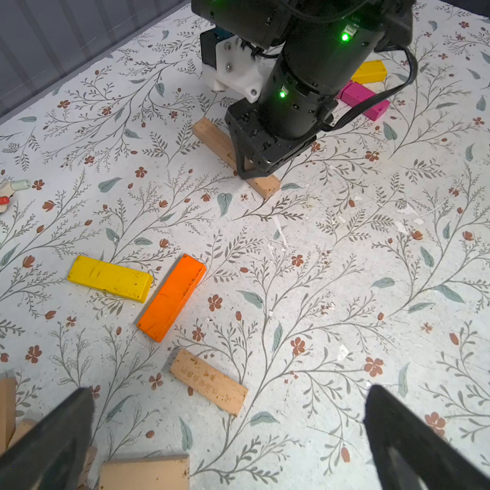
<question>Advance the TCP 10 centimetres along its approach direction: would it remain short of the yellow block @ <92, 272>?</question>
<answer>Yes.</answer>
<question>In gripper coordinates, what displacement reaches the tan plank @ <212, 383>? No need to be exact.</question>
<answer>Left 1 centimetre, down 14 centimetres and forward 11 centimetres.</answer>
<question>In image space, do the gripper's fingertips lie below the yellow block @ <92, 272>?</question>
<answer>Yes.</answer>
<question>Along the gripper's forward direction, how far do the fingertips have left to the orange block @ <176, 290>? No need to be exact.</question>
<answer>18 centimetres.</answer>
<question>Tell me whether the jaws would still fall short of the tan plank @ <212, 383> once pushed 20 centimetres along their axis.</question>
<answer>No.</answer>
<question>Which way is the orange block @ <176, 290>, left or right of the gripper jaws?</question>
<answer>Left.</answer>
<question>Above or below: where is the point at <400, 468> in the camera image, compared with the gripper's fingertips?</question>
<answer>In the camera image, the point at <400, 468> is below the gripper's fingertips.</answer>
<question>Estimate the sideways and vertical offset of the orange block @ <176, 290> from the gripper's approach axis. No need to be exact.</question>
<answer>Left 5 centimetres and down 9 centimetres.</answer>
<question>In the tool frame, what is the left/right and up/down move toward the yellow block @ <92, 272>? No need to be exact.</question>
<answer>Left 15 centimetres and down 8 centimetres.</answer>
